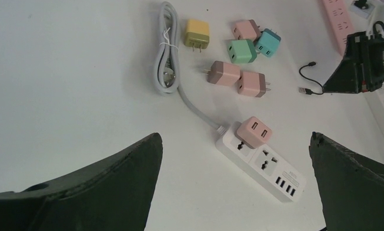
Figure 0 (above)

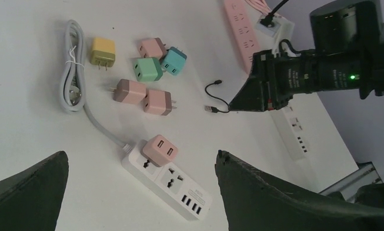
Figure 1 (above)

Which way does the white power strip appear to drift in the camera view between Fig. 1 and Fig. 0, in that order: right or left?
Right

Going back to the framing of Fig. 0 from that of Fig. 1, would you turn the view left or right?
Left

